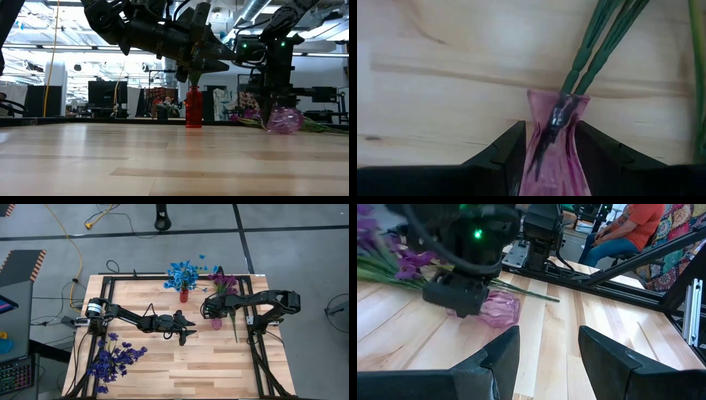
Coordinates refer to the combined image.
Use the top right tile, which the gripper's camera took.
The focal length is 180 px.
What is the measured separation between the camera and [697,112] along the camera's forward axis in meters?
0.119

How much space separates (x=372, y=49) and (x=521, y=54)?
10.7 centimetres

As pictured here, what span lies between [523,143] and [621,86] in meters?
0.078

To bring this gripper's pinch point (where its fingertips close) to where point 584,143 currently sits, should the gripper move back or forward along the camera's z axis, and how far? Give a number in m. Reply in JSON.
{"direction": "back", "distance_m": 0.022}

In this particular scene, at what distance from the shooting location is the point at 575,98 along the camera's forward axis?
11.7cm

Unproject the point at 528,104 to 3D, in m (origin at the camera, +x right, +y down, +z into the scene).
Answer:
(-0.004, 0.004, 0.125)

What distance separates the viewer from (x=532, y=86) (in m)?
0.123

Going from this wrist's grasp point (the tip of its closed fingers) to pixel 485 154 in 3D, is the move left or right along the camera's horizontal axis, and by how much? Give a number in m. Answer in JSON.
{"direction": "left", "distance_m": 0.028}

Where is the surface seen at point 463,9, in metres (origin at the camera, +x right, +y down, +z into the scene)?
(-0.047, -0.059, 0.116)

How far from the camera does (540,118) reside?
0.119 m

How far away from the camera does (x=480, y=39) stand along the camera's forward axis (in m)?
0.119

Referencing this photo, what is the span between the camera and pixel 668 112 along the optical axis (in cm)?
12.0

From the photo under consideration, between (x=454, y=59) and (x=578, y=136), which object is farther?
(x=454, y=59)

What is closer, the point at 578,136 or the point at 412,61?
the point at 578,136

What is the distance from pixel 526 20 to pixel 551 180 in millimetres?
110

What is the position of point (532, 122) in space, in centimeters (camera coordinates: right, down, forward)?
(-0.2, 1.7, 12.7)

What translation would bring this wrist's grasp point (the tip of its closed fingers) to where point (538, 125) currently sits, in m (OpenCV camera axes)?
(-0.008, 0.000, 0.010)

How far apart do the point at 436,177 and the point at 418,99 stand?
0.117 m

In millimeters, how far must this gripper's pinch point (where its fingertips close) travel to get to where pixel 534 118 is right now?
18

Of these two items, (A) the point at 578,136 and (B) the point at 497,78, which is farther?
(B) the point at 497,78

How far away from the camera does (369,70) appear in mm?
128

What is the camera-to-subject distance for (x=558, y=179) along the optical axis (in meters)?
0.121

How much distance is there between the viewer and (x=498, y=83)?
0.406 feet

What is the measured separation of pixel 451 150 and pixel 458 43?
80 mm

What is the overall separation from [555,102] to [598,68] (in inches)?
1.44
